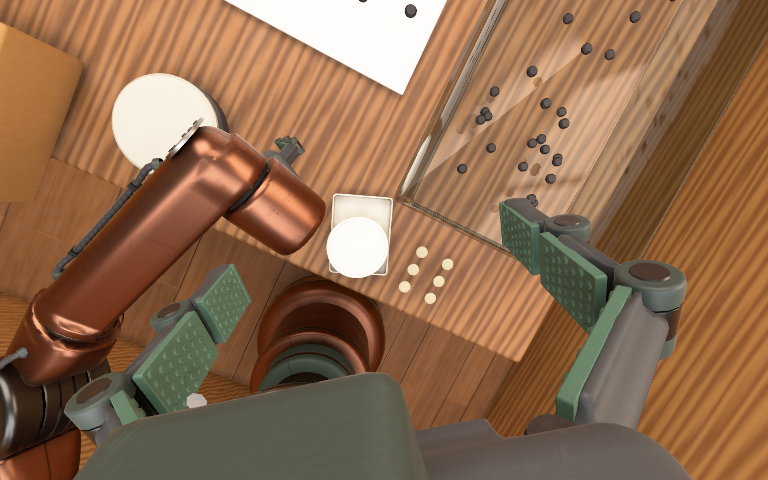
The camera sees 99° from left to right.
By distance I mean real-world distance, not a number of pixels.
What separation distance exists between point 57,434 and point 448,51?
814 millimetres

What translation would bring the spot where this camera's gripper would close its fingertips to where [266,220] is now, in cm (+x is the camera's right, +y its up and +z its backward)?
(-10.0, 2.5, -12.8)

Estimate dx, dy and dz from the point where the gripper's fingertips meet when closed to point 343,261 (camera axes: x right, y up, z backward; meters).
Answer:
(-0.070, -0.034, -0.460)

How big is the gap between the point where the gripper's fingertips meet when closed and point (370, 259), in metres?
0.472

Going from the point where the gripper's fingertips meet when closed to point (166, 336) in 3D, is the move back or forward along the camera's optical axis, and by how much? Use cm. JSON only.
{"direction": "back", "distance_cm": 5.1}

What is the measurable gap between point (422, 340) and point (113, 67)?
139.7cm

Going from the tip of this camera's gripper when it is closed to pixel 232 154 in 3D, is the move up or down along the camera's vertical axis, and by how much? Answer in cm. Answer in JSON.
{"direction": "up", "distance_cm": 7.9}

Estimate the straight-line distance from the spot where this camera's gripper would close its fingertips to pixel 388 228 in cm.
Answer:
50.5

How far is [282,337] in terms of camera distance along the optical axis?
1.007 metres

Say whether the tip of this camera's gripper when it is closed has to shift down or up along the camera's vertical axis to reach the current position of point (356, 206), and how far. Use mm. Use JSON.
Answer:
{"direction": "up", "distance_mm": 75}

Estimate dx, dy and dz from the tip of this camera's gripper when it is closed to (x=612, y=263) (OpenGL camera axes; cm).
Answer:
(7.9, 0.0, 7.0)

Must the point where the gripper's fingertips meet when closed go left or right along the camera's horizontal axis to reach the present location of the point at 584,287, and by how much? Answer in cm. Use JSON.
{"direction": "right", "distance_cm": 7.1}

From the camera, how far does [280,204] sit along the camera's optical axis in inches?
11.83

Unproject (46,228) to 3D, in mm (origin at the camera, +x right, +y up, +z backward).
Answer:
(-1383, 47, -1342)

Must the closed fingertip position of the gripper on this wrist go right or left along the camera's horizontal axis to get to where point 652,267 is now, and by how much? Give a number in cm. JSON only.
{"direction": "right", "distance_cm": 8.3}

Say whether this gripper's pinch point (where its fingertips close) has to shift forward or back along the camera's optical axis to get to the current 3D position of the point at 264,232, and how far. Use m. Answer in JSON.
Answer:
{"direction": "forward", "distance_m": 0.136}

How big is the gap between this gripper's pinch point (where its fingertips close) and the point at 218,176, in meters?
0.177

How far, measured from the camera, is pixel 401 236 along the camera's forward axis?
0.686 meters

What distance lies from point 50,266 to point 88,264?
1.550 metres

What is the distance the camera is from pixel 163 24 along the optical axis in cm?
59.7
